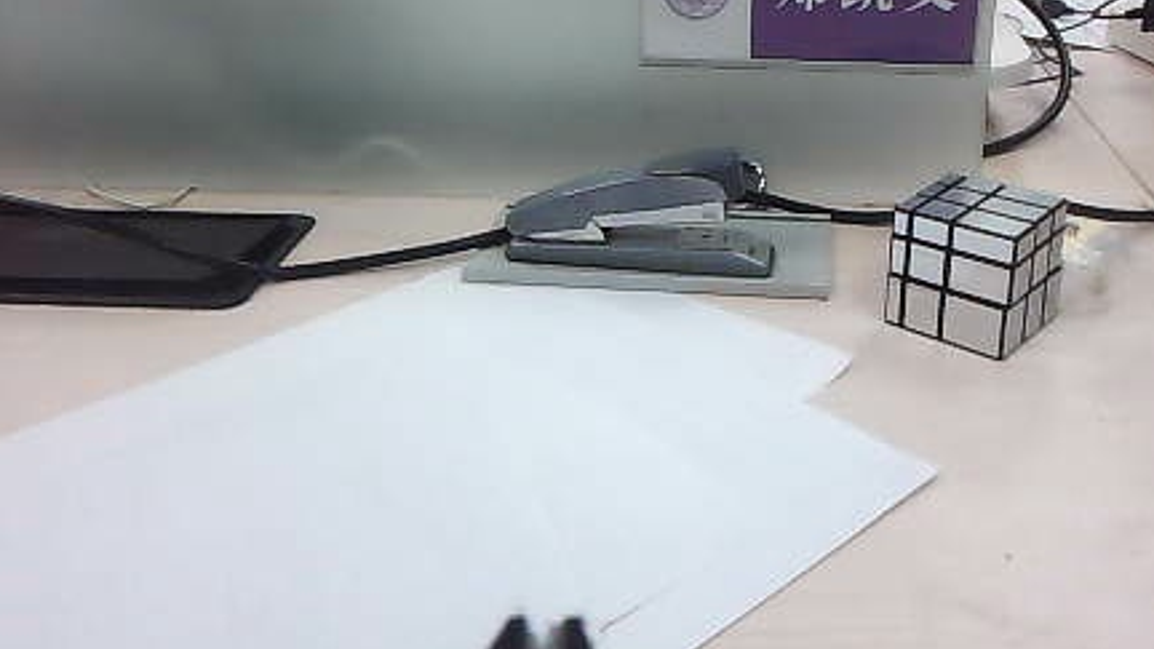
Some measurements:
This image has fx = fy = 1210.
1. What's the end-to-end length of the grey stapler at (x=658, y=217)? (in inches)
4.3 in
